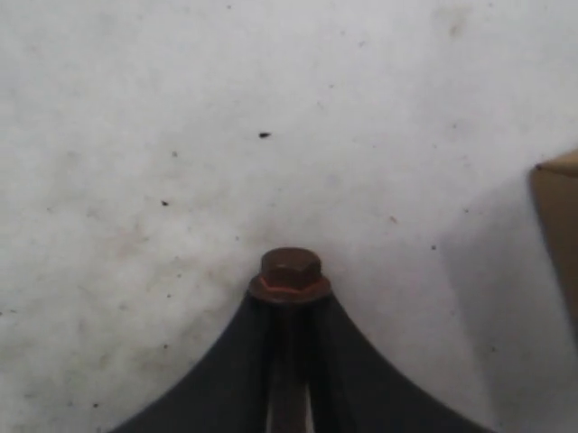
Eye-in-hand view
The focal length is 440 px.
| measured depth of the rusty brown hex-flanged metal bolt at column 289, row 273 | 0.10 meters |
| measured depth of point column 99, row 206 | 0.11 meters |
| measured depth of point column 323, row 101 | 0.11 meters |
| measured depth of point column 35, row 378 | 0.12 meters |
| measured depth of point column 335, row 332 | 0.09 meters |
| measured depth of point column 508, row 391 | 0.13 meters |
